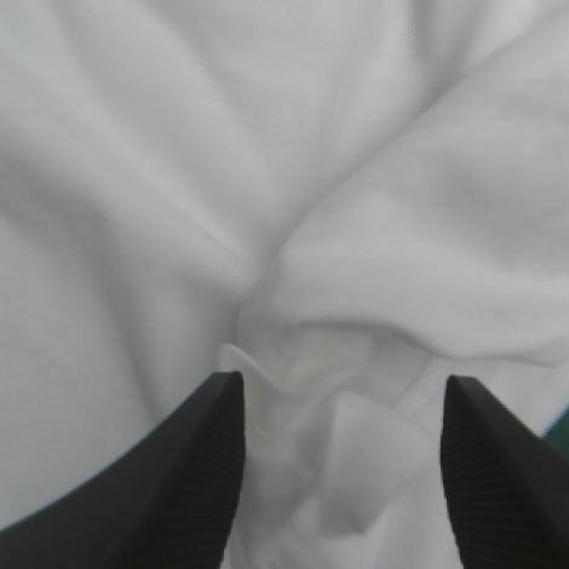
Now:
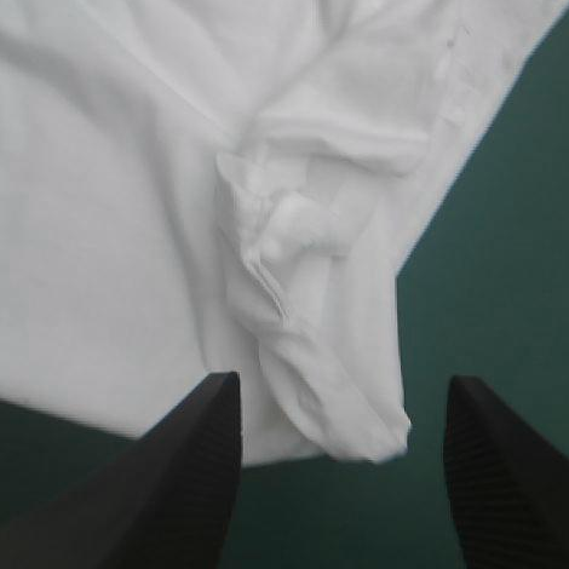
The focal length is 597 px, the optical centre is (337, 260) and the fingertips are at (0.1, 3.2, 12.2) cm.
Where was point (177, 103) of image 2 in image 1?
[151, 206]
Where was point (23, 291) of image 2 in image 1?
out of view
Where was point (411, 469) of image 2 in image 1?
out of view
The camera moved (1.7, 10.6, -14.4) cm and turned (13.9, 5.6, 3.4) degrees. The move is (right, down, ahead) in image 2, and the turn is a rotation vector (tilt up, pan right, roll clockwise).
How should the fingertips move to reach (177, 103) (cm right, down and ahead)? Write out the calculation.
Match in image 1: (151, 206)
Lens distortion: small
With the camera's turn undone = (151, 206) rotated by (-13.9, -5.6, -3.4) degrees = (84, 366)
Parallax in y = 366 − 103 = 263 px
Pixels from centre = 366 − 260 = 106 px
Depth = (focal length × move down − pixels from centre × move ahead) ÷ parallax = (597 × 10.6 − 106 × (-14.4)) ÷ 263 = (6328.2 − (-1526.4)) ÷ 263 = 7854.6 ÷ 263 = 29.9 cm
Right of the camera = (x − centre x) × depth ÷ focal length = (177 − 337) × 29.9 ÷ 597 = -8.0 cm
Down from the camera = (y − centre y) × depth ÷ focal length = (103 − 260) × 29.9 ÷ 597 = -7.9 cm
From the fingertips = (right, down, depth) − fingertips = (-8.0, -7.9, 29.9) − (0.1, 3.2, 12.2) = (-8.1, -11.1, 17.7) cm
Would the fingertips close on that exact spot? no
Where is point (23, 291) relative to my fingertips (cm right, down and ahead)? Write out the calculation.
Match in image 1: out of view, so can't triangulate
Depth by eye ≈ 29.8 cm
Right of the camera ≈ -15.5 cm
Down from the camera ≈ 1.5 cm
From the fingertips = (right, down, depth) − fingertips = (-15.5, 1.5, 29.8) − (0.1, 3.2, 12.2) = (-15.6, -1.7, 17.6) cm
Would the fingertips close on that exact spot? no
